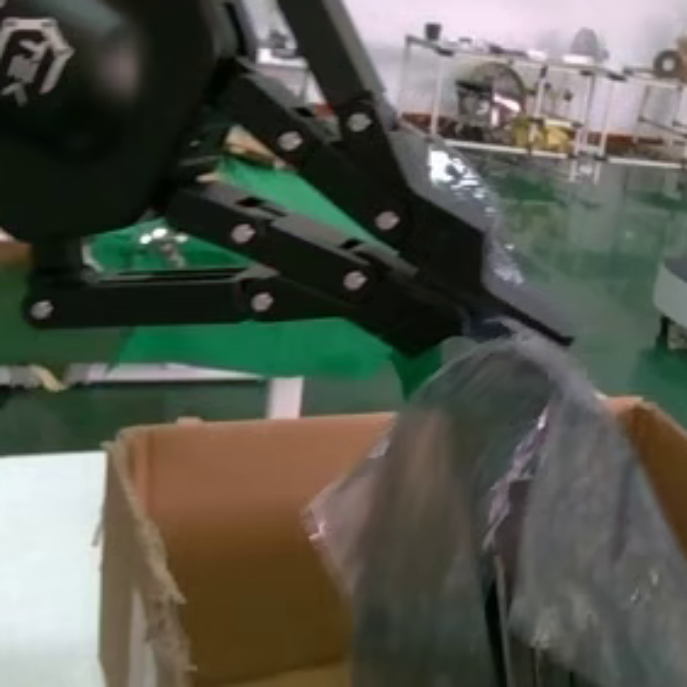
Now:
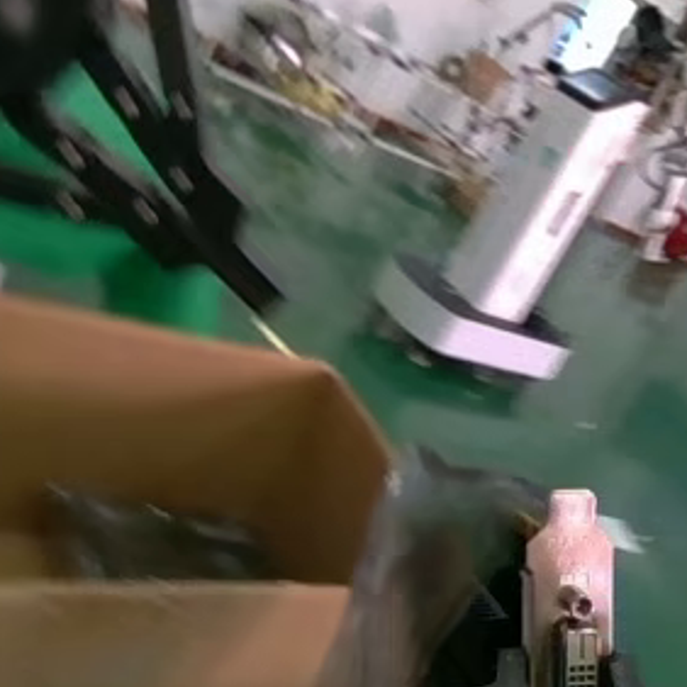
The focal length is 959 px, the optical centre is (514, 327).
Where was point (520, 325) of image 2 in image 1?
out of view
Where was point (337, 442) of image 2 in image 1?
[672, 484]
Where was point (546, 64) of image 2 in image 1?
out of view
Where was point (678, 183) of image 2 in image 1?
out of view
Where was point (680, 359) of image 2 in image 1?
out of view
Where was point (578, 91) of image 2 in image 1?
out of view
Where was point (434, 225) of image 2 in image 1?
out of view
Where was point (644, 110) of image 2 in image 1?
out of view
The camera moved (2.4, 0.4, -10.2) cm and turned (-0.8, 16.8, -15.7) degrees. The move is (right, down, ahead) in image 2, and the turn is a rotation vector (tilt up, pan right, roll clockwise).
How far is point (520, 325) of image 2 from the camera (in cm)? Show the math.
Match in image 1: out of view, so can't triangulate
Depth ≈ 351.2 cm
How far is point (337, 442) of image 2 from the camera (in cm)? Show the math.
Match in image 1: (672, 484)
Lens distortion: small
Without the rotation = (672, 484) rotated by (0.8, -16.8, 15.7) degrees = (345, 469)
Disparity in y = 469 - 442 = 27 px
Pixels from centre = 469 - 327 = 142 px
Depth = (focal length · move down - pixels from centre · move ahead) / disparity = (959 · 0.4 - 142 · (-10.2)) / 27 = (383.6 - (-1448.4)) / 27 = 1832 / 27 = 67.9 cm
